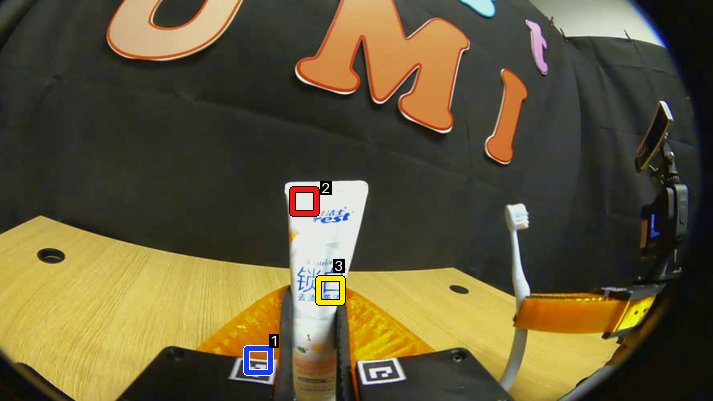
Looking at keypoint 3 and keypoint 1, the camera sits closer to keypoint 1.
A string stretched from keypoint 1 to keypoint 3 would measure 5.8 centimeters.
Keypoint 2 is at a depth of 11.8 centimeters.
